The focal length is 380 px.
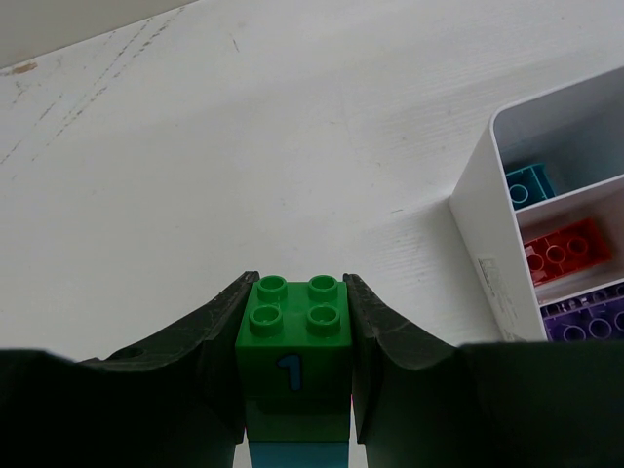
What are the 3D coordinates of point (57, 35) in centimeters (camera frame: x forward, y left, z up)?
(39.1, 26.7, 21.1)

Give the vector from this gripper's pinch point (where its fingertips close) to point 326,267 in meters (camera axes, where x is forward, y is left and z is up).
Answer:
(0.169, -0.015, -0.007)

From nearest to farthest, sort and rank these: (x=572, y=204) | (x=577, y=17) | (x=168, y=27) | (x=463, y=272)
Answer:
(x=572, y=204), (x=463, y=272), (x=577, y=17), (x=168, y=27)

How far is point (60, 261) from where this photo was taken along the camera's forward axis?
35.9cm

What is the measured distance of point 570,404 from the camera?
3.0 cm

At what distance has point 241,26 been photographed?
37.5 centimetres

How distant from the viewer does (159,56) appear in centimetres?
38.4

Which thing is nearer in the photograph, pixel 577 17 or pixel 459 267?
pixel 459 267

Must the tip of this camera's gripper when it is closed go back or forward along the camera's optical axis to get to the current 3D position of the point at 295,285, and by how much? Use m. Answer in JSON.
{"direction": "back", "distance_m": 0.024}

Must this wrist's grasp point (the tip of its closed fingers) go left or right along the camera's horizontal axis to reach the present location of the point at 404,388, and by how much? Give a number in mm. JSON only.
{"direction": "right", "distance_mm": 17}

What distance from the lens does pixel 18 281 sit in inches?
14.29

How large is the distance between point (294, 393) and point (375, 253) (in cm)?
21.7

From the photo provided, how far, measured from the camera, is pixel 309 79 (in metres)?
0.353

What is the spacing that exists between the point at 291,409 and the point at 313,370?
0.052 feet

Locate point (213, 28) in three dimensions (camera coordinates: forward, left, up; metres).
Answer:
(0.380, 0.102, 0.212)

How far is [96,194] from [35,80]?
158 mm

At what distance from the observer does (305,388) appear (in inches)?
4.15

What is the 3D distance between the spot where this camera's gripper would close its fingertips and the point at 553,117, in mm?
174

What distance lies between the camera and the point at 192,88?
371 mm

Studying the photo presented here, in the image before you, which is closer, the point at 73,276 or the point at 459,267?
the point at 459,267

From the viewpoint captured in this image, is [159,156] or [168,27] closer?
[159,156]

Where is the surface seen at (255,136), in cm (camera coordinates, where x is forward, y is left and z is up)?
(35.1, 5.4, 9.5)

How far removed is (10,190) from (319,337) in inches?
16.80

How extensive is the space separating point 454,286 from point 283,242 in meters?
0.144

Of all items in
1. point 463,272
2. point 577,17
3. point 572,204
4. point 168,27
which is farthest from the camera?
point 168,27

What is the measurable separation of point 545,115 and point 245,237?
236 mm

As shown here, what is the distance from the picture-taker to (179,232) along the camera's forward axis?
34.5cm
